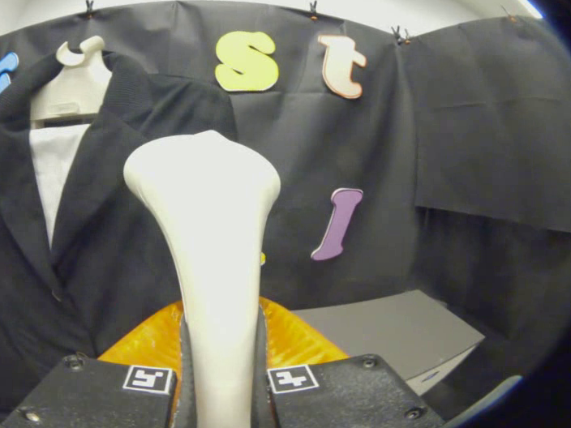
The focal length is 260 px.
Prompt: Pixel <405, 135> to the garment steamer located at <208, 224>, how far? Report lengths in cm.
Response: roughly 95.4 centimetres

Prompt: What's the depth to the garment steamer located at <208, 224>? Report lengths in cm.
Response: 12.4 centimetres from the camera.

Prompt: Based on this photo, what's the distance between pixel <140, 331> and pixel <336, 131>? Report lengths in cm.
Response: About 83.7 centimetres.

Prompt: How far does pixel <405, 302> sit from pixel <242, 341>? Report lengths in cm.
Response: They're about 64.6 centimetres apart.

Prompt: depth check: pixel <405, 135> beyond pixel <242, 341>? Write 1 for yes and 0 for no.
Response: 1

Prompt: Who is nearer to the camera, pixel <140, 331> or pixel <212, 44>?
Response: Pixel <140, 331> is closer.

Prompt: How far is pixel <212, 44> from pixel <259, 40>? Report lengths in cm.
Response: My estimate is 15.0 centimetres.

Prompt: Where along the depth axis is pixel <336, 131>, counting from the camera? Report lengths in cm.
Response: Pixel <336, 131> sits about 80.8 centimetres away.

